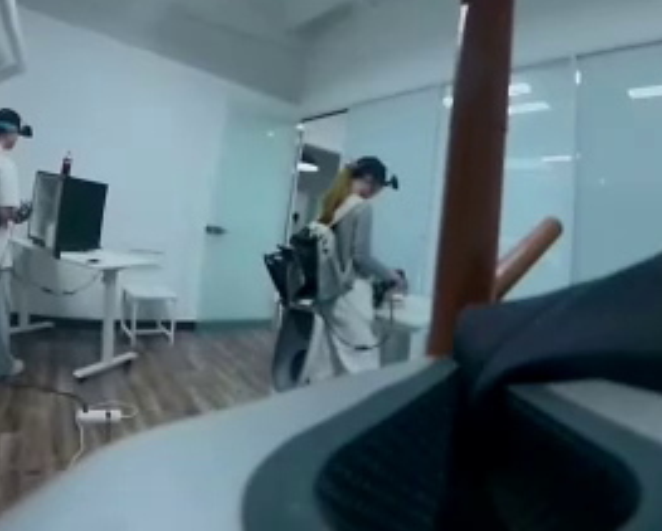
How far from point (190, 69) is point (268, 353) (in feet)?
9.804

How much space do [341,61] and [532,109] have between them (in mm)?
2514

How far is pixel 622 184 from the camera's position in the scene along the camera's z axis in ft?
5.505

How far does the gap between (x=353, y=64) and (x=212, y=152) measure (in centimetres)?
178.2

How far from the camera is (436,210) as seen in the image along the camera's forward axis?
2776 mm

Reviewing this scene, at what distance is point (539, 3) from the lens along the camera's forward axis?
2.012 m

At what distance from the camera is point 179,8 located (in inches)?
140.32

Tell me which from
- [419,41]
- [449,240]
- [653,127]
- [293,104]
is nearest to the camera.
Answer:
[449,240]

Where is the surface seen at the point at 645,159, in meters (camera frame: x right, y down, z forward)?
(1.721, -0.531, 1.563)

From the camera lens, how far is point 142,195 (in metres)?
3.768

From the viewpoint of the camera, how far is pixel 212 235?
13.847 ft

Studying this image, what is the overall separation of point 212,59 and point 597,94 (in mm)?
3861

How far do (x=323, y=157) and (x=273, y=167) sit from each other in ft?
1.960

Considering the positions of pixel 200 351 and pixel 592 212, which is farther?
pixel 200 351

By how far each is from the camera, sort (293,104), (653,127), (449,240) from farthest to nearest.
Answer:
(293,104) → (653,127) → (449,240)

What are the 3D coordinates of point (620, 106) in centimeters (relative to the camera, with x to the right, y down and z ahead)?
(167.0, -89.7, 165.0)

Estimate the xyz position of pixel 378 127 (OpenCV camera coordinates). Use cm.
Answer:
(40.1, -127.0, 335.3)

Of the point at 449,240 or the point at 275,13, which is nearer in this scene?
the point at 449,240

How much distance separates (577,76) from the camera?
1.851m

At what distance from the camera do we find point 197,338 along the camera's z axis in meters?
4.104

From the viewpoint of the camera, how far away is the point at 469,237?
0.572 ft

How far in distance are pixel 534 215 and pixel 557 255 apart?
304 mm

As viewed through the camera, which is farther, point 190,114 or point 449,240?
point 190,114
